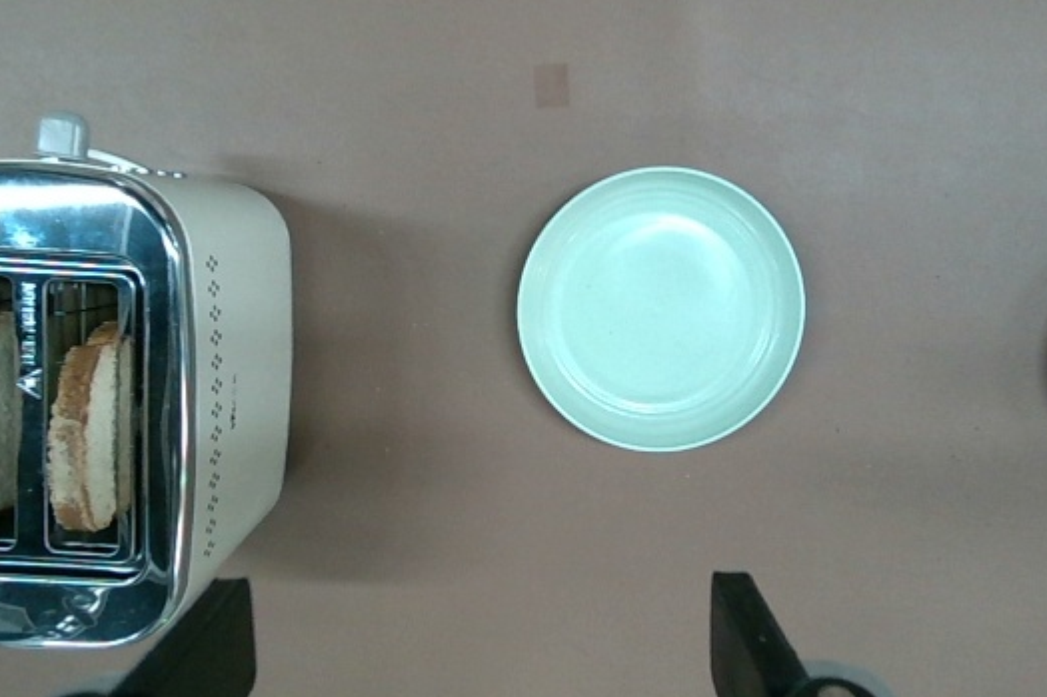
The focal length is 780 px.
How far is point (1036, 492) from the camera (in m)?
0.575
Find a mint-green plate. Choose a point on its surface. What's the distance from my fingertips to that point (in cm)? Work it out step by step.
Where the fingertips would meet: pixel (487, 592), depth ≈ 16.4 cm
Mint-green plate: pixel (660, 308), depth ≈ 55.3 cm
Ahead = object depth - fingertip depth = 55.3 - 16.4 = 38.9 cm
Right of the fingertips ≈ 9.9 cm
Down from the fingertips ≈ -5.6 cm
Total distance = √(ahead² + right² + down²) = √(38.9² + 9.9² + (-5.6)²) = 40.5 cm
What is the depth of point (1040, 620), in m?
0.585
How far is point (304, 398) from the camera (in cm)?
56.5
